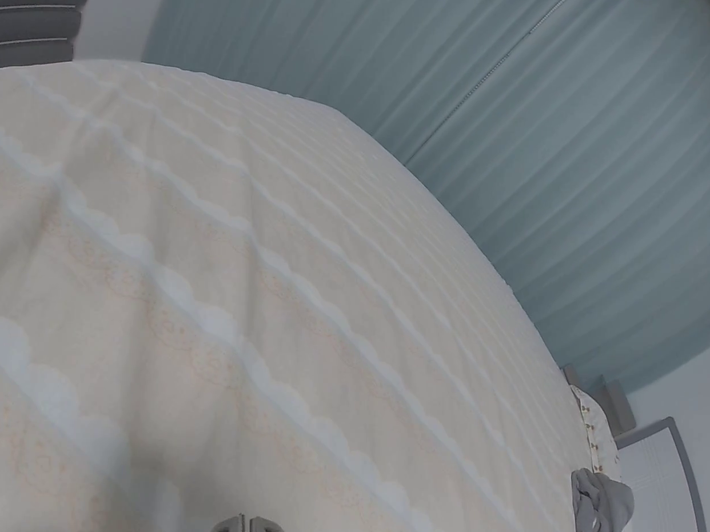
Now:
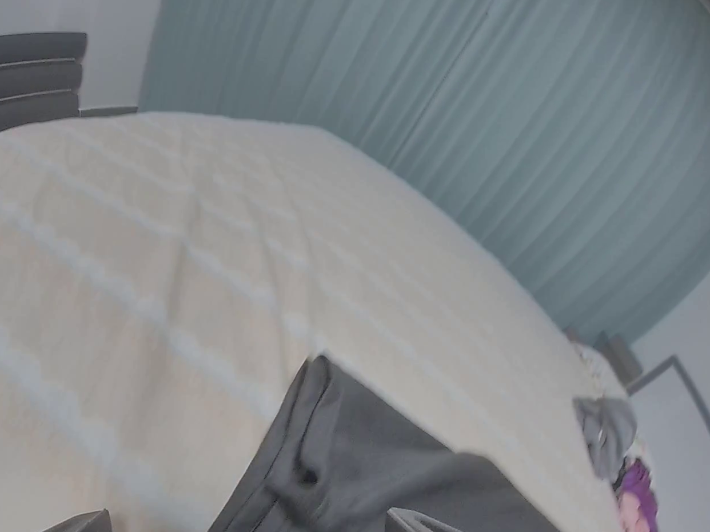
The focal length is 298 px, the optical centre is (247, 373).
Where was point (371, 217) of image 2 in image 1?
[379, 226]
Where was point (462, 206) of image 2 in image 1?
[480, 219]
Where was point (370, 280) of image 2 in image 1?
[359, 353]
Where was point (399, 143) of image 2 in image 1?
[421, 138]
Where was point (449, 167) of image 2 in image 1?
[472, 173]
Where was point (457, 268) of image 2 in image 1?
[476, 307]
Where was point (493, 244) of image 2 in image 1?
[506, 265]
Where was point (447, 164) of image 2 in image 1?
[471, 170]
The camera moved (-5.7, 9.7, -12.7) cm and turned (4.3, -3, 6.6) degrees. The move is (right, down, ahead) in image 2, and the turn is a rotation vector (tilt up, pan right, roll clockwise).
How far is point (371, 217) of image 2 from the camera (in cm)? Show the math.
In image 1: (379, 226)
Lens distortion: too large to triangulate
Estimated depth ≈ 45.4 cm
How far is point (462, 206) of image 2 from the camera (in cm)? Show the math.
In image 1: (480, 219)
Lens distortion: too large to triangulate
Estimated depth ≈ 111.3 cm
